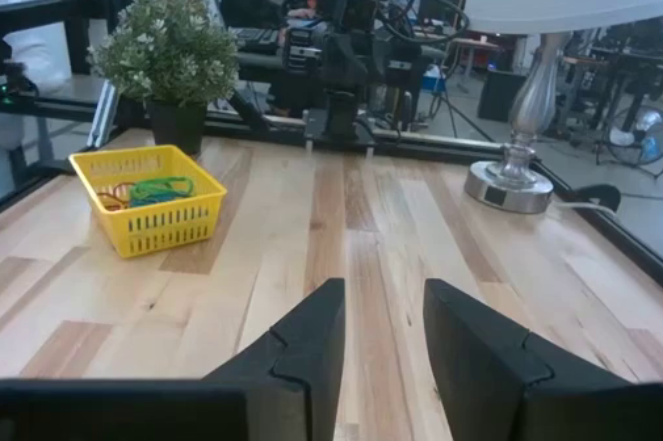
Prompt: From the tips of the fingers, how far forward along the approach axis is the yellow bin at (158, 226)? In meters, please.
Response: 0.269

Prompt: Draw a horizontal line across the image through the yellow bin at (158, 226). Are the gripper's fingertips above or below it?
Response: below

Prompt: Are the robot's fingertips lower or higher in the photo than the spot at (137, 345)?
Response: higher

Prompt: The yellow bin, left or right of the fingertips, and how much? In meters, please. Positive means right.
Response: -0.185

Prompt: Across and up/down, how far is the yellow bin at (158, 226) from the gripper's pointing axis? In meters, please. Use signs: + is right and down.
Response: -0.185, 0.087

